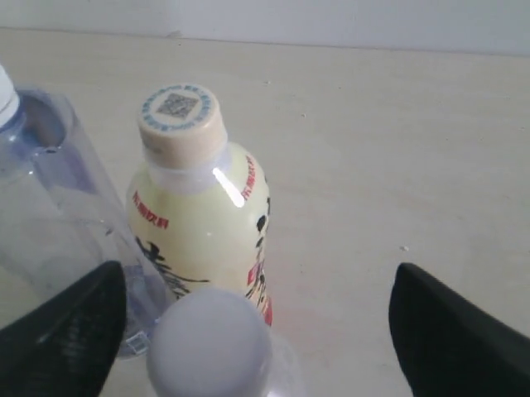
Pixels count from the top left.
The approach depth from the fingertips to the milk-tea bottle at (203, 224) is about 4.2cm.
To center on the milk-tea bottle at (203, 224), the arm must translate left.
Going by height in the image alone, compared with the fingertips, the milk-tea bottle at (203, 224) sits higher.
